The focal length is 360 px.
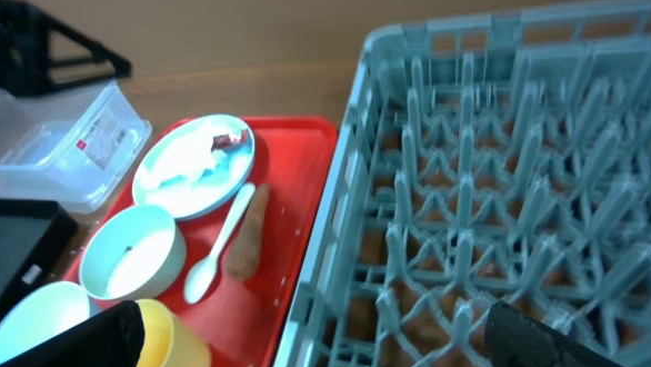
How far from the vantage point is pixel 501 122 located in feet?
1.351

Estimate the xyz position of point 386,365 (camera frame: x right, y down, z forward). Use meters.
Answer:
(0.051, 0.154, 0.304)

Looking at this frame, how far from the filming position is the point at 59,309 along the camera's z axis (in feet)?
1.260

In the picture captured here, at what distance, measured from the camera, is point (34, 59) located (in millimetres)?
248

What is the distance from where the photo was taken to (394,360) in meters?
0.304

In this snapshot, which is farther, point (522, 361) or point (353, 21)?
point (353, 21)

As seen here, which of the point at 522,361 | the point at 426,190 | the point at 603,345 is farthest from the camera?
the point at 426,190

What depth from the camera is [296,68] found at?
60.7 centimetres

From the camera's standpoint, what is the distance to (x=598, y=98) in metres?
0.358

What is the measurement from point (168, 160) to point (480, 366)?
0.467 metres

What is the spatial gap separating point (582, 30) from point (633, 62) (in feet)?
0.197

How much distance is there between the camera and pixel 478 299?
30.5cm

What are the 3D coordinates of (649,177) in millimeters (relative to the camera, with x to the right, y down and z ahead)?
(289, -5, 328)

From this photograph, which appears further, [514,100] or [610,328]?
[514,100]

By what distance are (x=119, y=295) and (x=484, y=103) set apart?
0.480 m

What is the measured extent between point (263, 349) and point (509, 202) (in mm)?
280

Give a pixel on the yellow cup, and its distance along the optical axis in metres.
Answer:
(168, 344), 0.281 metres

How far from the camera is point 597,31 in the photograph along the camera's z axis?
1.248 feet
